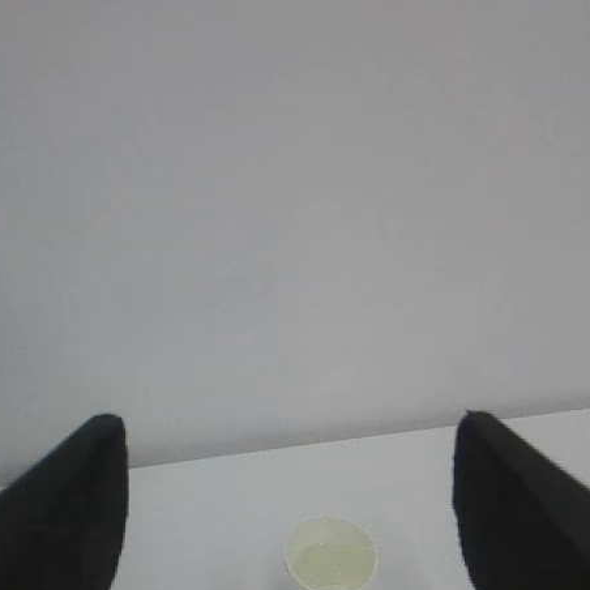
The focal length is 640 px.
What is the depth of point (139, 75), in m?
0.500
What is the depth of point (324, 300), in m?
0.637
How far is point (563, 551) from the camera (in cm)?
7.7
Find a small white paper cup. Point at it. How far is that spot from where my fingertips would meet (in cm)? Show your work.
Where the fingertips would meet: at (290, 461), depth: about 12.0 cm
Small white paper cup: at (328, 555), depth: about 47.7 cm
Forward = object depth - fingertip depth = 47.7 - 12.0 = 35.7 cm
Right of the fingertips: about 3.5 cm
Down from the fingertips: about 16.3 cm
Total distance = sqrt(forward^2 + right^2 + down^2) = sqrt(35.7^2 + 3.5^2 + 16.3^2) = 39.4 cm
